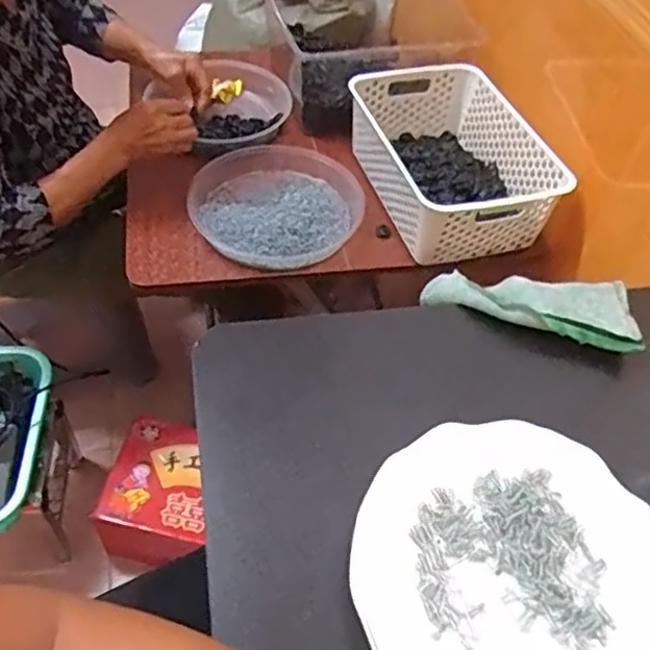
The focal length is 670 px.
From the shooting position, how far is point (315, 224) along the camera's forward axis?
0.92 m

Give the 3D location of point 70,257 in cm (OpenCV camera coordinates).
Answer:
(-42.4, -11.2, 109.0)

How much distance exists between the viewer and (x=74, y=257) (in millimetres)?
1095

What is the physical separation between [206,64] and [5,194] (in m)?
0.46

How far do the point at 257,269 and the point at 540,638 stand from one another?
0.59m

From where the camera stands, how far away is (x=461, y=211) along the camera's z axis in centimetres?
82.7

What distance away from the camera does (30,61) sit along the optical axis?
3.073 feet

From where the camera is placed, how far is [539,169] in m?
0.93

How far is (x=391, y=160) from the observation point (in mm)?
919

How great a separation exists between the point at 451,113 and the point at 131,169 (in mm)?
516

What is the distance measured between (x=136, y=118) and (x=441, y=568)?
0.72 metres

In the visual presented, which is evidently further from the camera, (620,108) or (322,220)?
(322,220)

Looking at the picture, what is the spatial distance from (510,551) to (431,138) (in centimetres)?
82.6

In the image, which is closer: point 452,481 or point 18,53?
point 452,481

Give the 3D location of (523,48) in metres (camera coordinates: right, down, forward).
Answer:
(0.328, -0.458, 1.129)

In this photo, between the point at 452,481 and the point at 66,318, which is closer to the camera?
the point at 452,481

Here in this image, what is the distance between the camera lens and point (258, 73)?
3.887 feet

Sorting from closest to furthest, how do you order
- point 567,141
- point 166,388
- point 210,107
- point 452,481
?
point 452,481 < point 567,141 < point 210,107 < point 166,388

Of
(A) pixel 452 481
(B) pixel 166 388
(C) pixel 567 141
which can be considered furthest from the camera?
(B) pixel 166 388

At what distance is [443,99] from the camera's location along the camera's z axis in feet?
3.53

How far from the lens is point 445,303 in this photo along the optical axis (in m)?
0.56

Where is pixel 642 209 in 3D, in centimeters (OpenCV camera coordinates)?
(35.5, -12.9, 76.9)

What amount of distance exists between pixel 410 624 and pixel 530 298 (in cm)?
28.1
